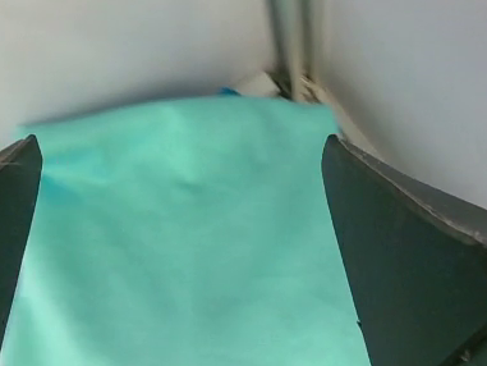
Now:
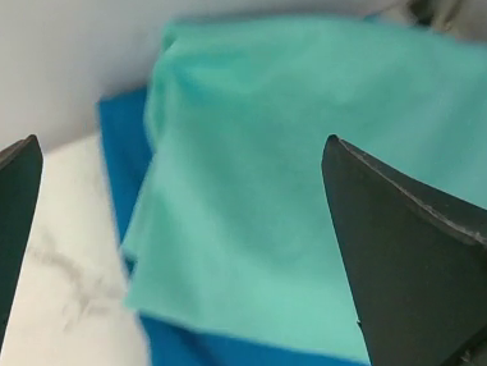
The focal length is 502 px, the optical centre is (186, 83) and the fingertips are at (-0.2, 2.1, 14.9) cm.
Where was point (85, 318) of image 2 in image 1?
out of view
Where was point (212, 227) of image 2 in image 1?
[67, 330]
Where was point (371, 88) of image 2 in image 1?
[220, 164]
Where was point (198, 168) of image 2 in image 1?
[56, 271]
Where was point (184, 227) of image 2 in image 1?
[43, 333]
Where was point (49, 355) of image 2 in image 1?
out of view
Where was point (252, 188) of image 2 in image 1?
[107, 284]
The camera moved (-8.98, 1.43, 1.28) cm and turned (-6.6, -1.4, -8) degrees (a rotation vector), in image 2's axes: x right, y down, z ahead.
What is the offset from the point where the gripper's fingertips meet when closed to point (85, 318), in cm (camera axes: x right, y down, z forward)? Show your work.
In image 1: out of view, so can't triangulate
Depth ≈ 33.5 cm
Right of the camera ≈ -6.9 cm
Down from the camera ≈ 15.8 cm
From the fingertips = (right, down, depth) − fingertips = (-6.9, 15.8, 33.5) − (-0.2, 2.1, 14.9) = (-6.7, 13.7, 18.6) cm
Between the fingers? no
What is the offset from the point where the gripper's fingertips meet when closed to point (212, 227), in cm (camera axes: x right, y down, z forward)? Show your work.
In image 1: (67, 330)
Lens distortion: small
With the camera's turn undone = (67, 330) rotated by (6.6, 1.4, 8) degrees = (57, 244)
Parallax in x = 57 − 212 = -155 px
Pixels from centre = 57 − 186 = -129 px
Depth = (focal length × move right − pixels from centre × move ahead) / parallax = (502 × (-8.98) − (-129) × 1.28) / (-155) = (-4507.96 − (-165.12)) / (-155) = -4342.84 / (-155) = 28.0 cm
Right of the camera = (x − centre x) × depth / focal length = (212 − 186) × 28.0 / 502 = 1.5 cm
Down from the camera = (y − centre y) × depth / focal length = (227 − 83) × 28.0 / 502 = 8.0 cm
From the fingertips = (right, down, depth) − fingertips = (1.5, 8.0, 28.0) − (-0.2, 2.1, 14.9) = (1.7, 5.9, 13.1) cm
Between the fingers? no
